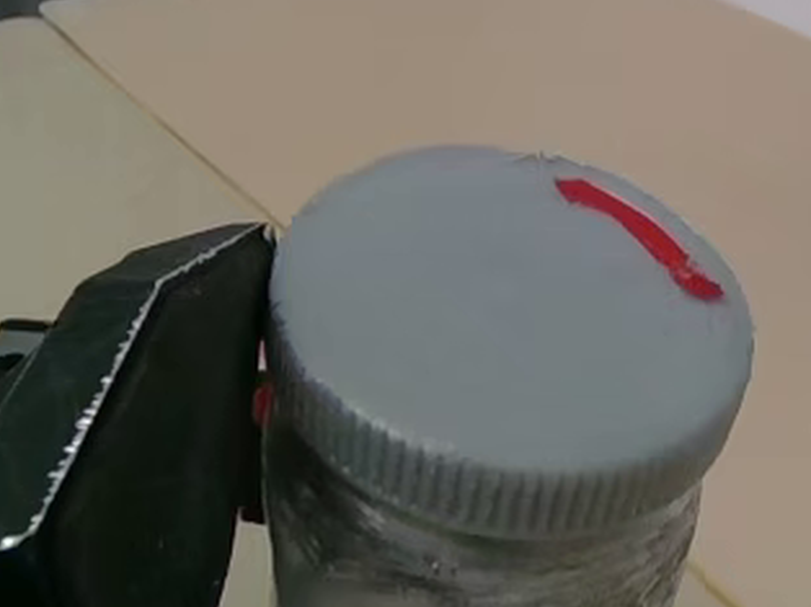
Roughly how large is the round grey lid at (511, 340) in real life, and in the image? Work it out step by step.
Real size ≈ 4.2 cm
Endpoints: (275, 340), (750, 340)
Size in the image = 750 − 275 = 475 px
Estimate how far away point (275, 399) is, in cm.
8.2
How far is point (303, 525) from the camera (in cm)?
8.2
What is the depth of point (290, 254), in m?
0.086
